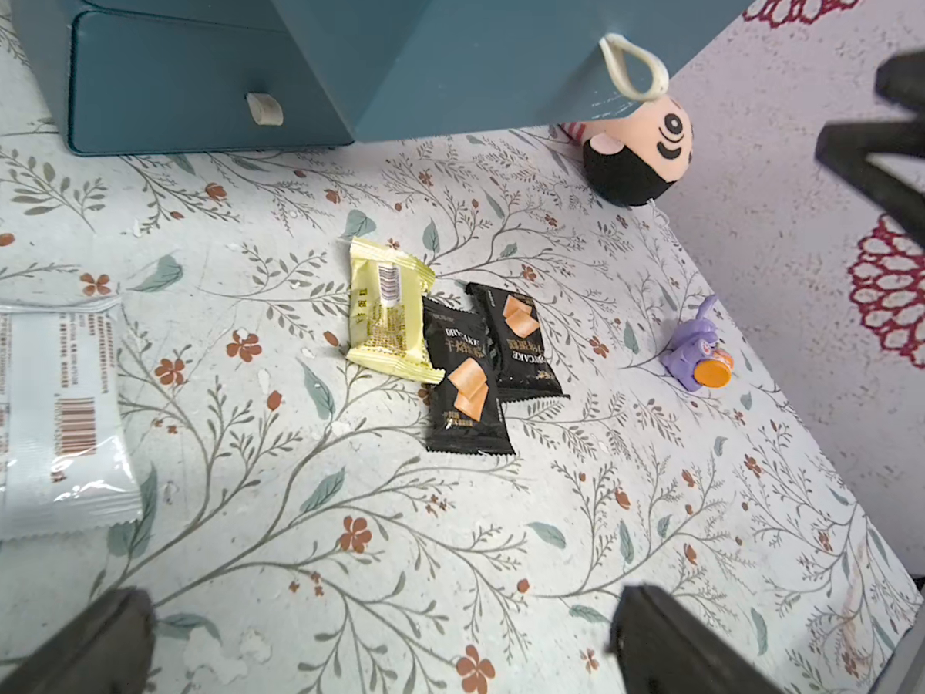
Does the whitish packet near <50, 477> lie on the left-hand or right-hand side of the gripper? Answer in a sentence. In the photo, the whitish packet near <50, 477> is found to the left of the gripper.
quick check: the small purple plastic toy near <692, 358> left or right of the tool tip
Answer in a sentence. To grasp the small purple plastic toy near <692, 358>, the jaws have to slide right.
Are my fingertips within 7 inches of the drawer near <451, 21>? yes
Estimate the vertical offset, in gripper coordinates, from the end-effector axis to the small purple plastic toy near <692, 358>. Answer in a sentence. For the arm to point straight at the small purple plastic toy near <692, 358>, its up/down shift in the tool frame is 12.7 centimeters down.
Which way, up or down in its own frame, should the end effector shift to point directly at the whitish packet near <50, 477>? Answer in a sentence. To aim directly at the whitish packet near <50, 477>, the end effector must shift, in its own frame, down.
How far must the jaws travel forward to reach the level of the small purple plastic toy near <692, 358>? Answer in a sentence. Projected onto the approach axis, the distance from the fingertips to the small purple plastic toy near <692, 358> comes to 29.9 centimeters.
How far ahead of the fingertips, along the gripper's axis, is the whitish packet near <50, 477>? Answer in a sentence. The axial distance from the jaws to the whitish packet near <50, 477> is 6.7 centimeters.
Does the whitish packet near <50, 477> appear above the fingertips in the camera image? Yes.
